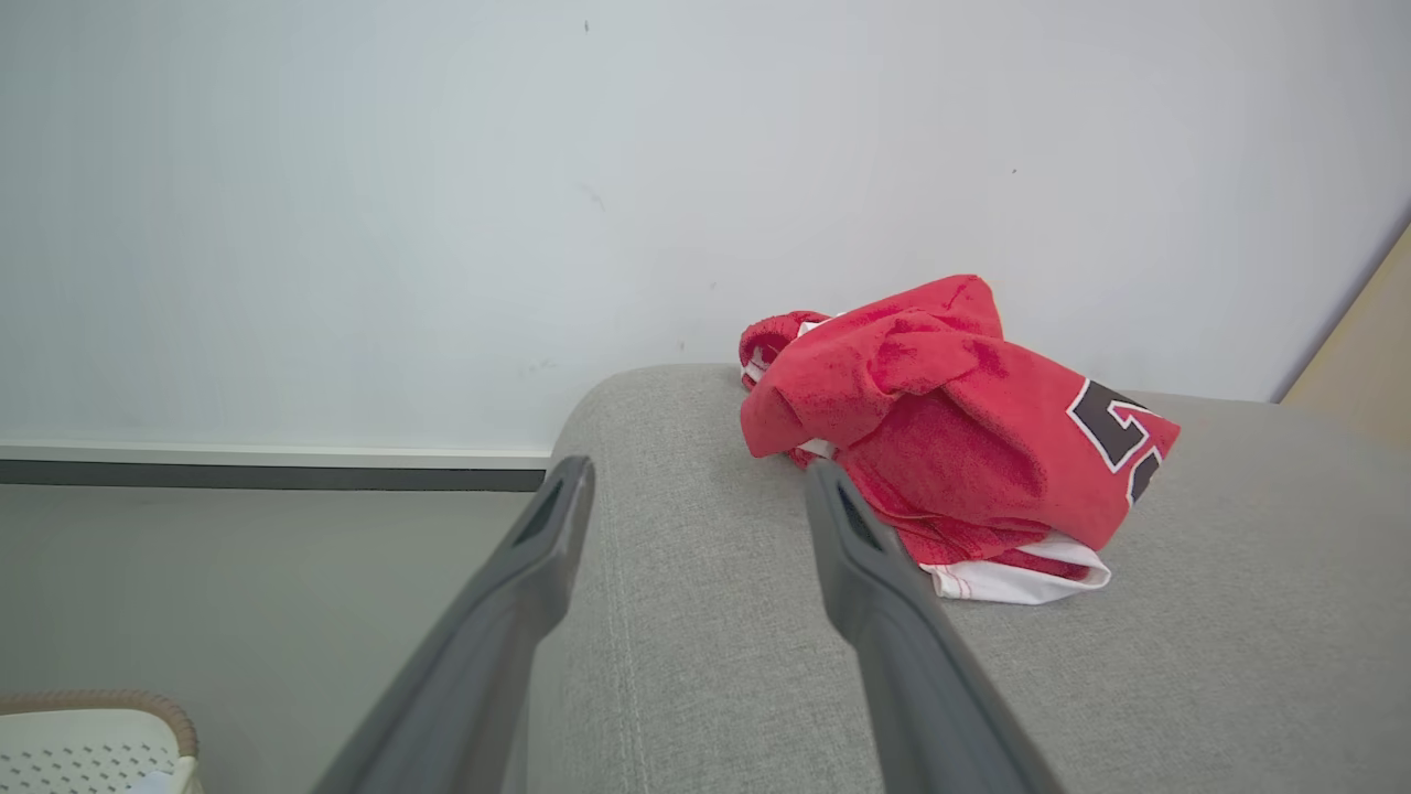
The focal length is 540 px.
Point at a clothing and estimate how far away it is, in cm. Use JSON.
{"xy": [1001, 455], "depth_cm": 25.4}
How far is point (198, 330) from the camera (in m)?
0.593
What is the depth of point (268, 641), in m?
0.545
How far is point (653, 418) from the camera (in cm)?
39.9
